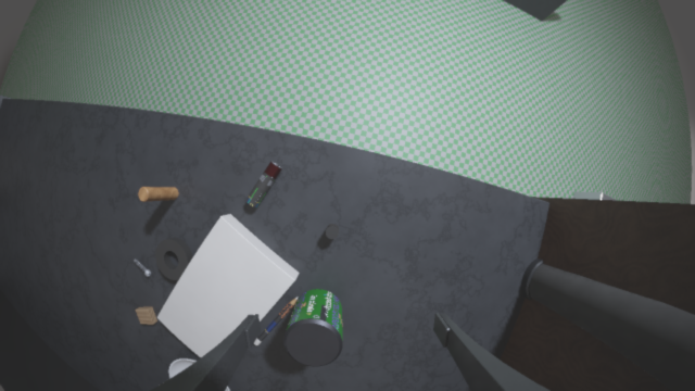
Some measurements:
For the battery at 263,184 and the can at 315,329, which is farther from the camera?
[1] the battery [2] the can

[1]

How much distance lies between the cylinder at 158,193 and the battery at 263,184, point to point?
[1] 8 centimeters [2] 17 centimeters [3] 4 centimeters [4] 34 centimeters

[2]

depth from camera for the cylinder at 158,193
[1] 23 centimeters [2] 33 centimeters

[2]

